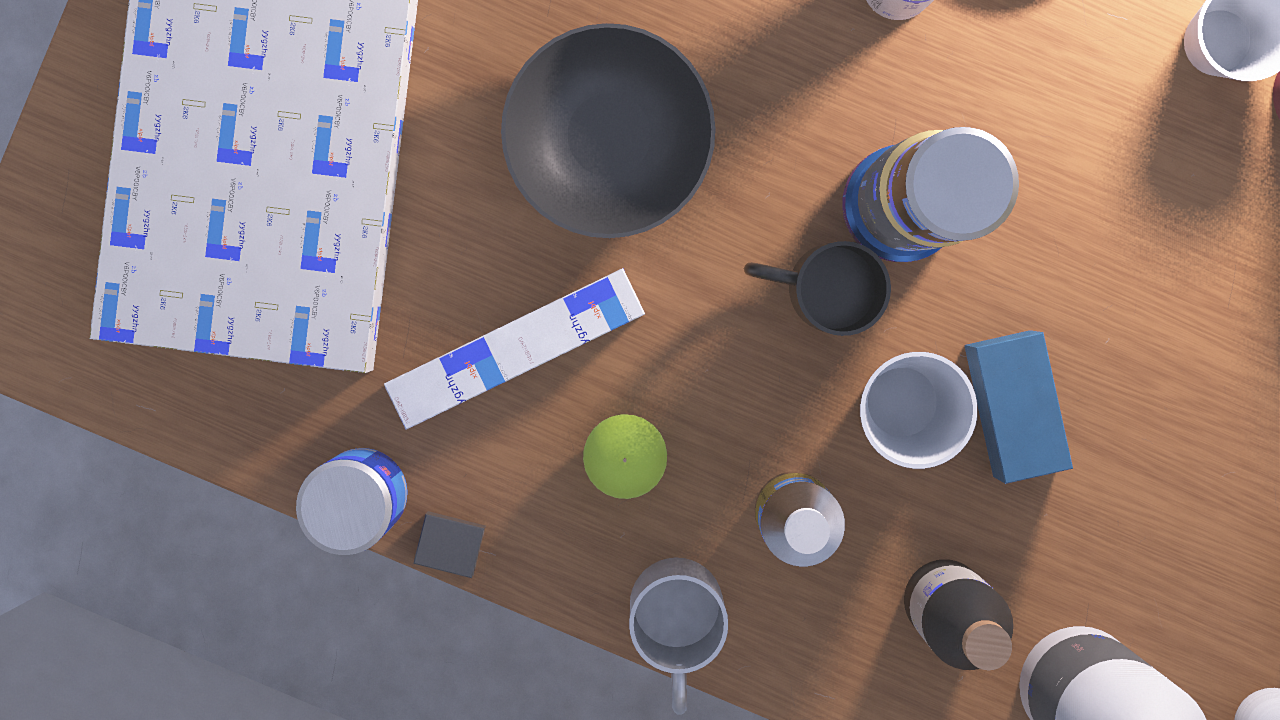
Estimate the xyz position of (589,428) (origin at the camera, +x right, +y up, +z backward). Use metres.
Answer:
(-0.037, -0.050, -1.811)

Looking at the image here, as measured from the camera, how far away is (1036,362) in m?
1.75

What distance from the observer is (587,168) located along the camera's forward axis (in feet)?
5.91

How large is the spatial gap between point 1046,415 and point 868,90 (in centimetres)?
27.2

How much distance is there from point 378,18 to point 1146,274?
589 millimetres

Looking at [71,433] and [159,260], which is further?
[71,433]

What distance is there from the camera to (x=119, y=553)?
2.75 m

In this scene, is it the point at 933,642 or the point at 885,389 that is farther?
the point at 885,389

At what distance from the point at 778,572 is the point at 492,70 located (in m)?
0.42

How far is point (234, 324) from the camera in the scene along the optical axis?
5.752ft

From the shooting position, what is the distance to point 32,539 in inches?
108.43

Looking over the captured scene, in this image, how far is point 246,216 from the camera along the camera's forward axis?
1.75m

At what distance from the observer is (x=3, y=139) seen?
2.74 meters

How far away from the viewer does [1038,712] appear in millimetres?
1732

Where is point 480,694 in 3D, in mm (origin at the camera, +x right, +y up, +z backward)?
(-179, -376, -2760)

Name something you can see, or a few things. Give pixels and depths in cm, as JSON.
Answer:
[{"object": "block", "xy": [1018, 406], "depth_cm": 174.8}, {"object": "can", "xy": [351, 501], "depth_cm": 169.0}]

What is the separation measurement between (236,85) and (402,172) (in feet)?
0.46

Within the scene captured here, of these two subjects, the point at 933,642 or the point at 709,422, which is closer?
the point at 933,642
